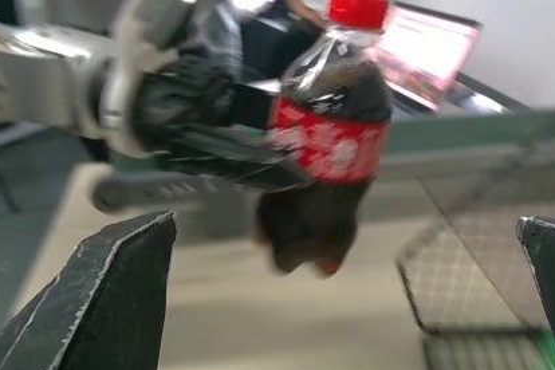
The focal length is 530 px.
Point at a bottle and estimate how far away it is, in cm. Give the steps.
Position in the image: (334, 107)
Opposite edges: (272, 117), (383, 145)
Size in pixels = √((383 − 272)² + (145 − 117)²) = 114 px
Physical size ≈ 6.1 cm
Distance from the camera = focal length × physical size ÷ size in pixels = 530 × 6.1 ÷ 114 = 28.4 cm
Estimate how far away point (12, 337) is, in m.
0.061
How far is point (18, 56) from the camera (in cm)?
30.6
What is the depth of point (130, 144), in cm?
30.5
